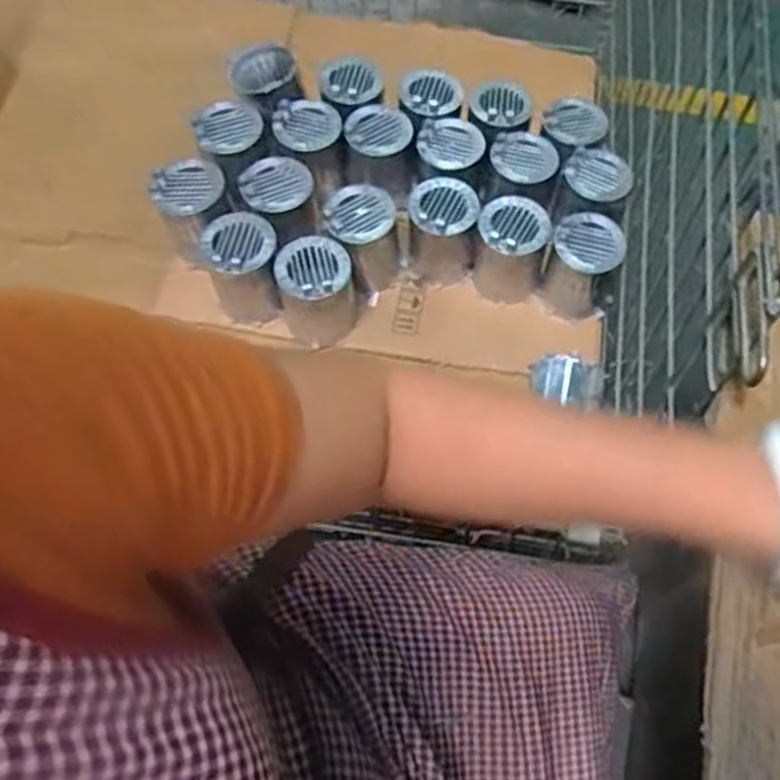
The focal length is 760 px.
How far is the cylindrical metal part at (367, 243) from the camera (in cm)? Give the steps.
Opposite edges: (338, 189), (392, 285)
Real size ≈ 14.2 cm
Size in the image = sqrt((392 - 338)^2 + (285 - 189)^2) = 110 px
Depth = focal length * real size / size in the image = 760 * 14.2 / 110 = 98.1 cm
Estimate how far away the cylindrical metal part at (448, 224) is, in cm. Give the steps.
Opposite edges: (443, 177), (443, 284)
Real size ≈ 14.0 cm
Size in the image = 284 - 177 = 107 px
Depth = focal length * real size / size in the image = 760 * 14.0 / 107 = 99.4 cm
